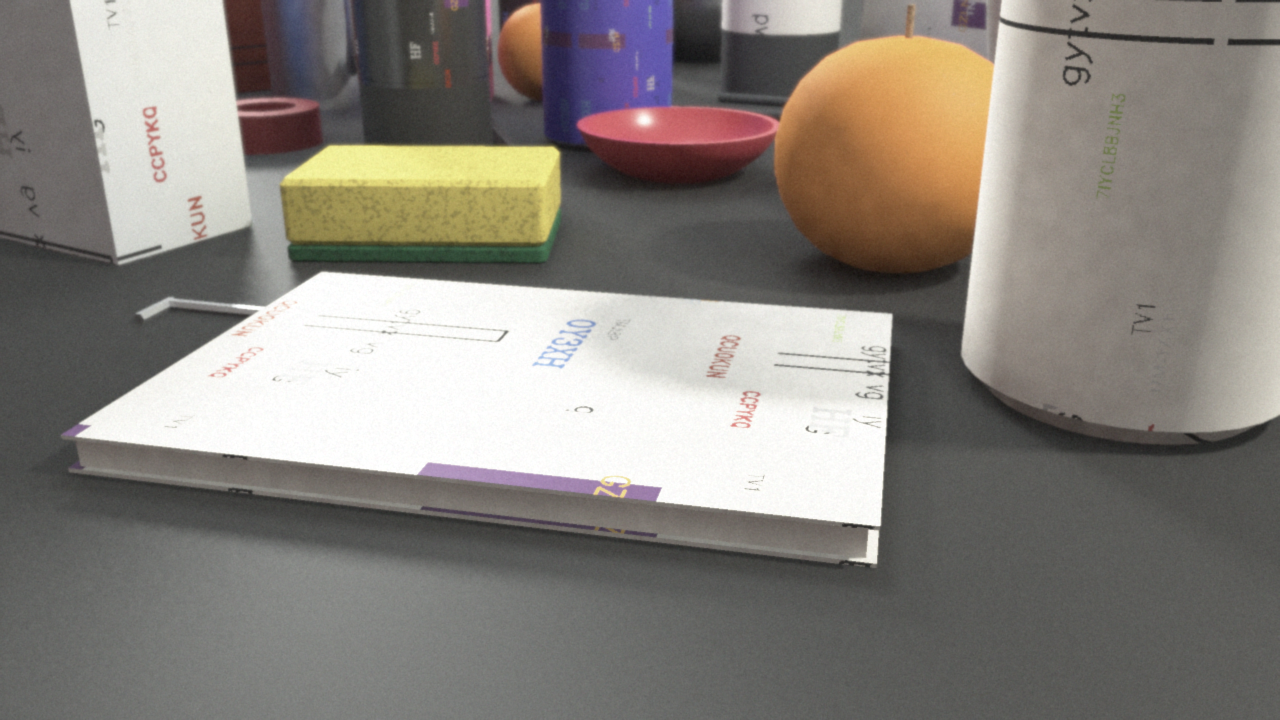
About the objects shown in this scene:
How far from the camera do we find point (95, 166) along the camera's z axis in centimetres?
37.4

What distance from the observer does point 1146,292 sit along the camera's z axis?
0.791 feet

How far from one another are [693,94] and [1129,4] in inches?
20.50

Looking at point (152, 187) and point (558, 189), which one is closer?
point (152, 187)

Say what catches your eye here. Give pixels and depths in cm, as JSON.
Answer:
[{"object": "bowl", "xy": [678, 128], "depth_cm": 54.8}]

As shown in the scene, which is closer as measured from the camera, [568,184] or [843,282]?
[843,282]

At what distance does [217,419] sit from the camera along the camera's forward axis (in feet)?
0.821

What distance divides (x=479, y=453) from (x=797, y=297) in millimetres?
152

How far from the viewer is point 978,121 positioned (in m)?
0.336

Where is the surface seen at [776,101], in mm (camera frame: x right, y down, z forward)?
(83, -157, 683)

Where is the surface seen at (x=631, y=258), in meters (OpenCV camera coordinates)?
(-0.003, -0.036, 0.394)

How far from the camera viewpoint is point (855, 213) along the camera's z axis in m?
0.346

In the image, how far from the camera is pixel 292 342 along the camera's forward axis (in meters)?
0.294

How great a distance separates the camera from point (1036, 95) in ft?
0.807

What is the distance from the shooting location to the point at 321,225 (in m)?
0.384

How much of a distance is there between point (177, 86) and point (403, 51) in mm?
119

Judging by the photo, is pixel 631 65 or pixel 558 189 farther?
pixel 631 65

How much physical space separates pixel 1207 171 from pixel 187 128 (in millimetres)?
327
